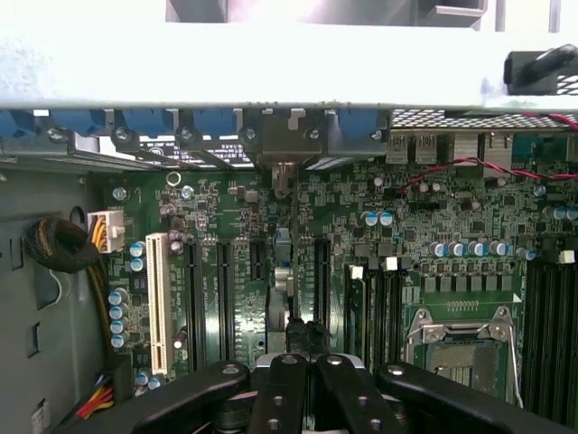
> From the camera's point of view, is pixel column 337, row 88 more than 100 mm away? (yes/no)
no
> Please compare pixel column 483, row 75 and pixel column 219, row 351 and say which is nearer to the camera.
pixel column 483, row 75
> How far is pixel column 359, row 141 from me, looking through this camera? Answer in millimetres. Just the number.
115
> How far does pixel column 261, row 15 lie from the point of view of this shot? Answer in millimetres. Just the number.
227
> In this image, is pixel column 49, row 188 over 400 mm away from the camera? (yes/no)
no
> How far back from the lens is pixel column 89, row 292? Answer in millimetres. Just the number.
216
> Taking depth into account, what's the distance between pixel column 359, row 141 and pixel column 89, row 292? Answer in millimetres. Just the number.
189
